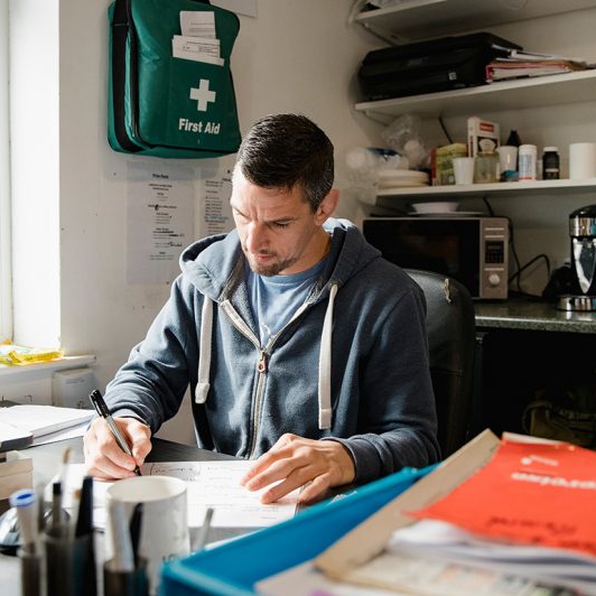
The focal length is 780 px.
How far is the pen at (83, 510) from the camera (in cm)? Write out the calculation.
Opposite edges: (87, 475), (82, 536)
Physical size across the view ≈ 4.7 cm
Size in the image = √((87 - 82)² + (536 - 475)²) = 61 px
Distance from the camera = focal length × physical size / size in the image = 780 × 4.7 / 61 = 60.1 cm
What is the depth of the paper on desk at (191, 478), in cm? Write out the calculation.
Opposite edges: (94, 496), (294, 496)
Physical size across the view ≈ 26.0 cm
Size in the image = 294 - 94 = 200 px
Distance from the camera = focal length × physical size / size in the image = 780 × 26.0 / 200 = 101.4 cm
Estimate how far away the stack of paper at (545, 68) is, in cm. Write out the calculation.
Opposite edges: (486, 77), (591, 64)
Physical size across the view ≈ 35.3 cm
Size in the image = √((591 - 486)² + (77 - 64)²) = 106 px
Distance from the camera = focal length × physical size / size in the image = 780 × 35.3 / 106 = 259.8 cm
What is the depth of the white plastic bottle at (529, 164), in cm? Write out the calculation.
Opposite edges: (527, 144), (528, 180)
Physical size across the view ≈ 12.6 cm
Size in the image = √((528 - 527)² + (180 - 144)²) = 36 px
Distance from the camera = focal length × physical size / size in the image = 780 × 12.6 / 36 = 273.0 cm
